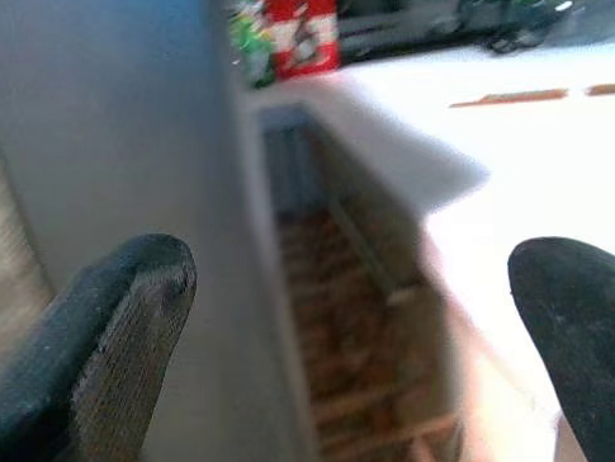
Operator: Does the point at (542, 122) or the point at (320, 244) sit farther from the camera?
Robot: the point at (320, 244)
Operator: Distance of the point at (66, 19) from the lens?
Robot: 6.9 in
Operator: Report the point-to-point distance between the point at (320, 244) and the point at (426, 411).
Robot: 10.3 in
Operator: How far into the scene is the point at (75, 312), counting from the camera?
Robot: 2.7 in
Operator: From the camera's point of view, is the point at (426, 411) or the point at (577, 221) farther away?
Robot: the point at (426, 411)
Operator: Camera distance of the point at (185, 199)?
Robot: 8.2 in
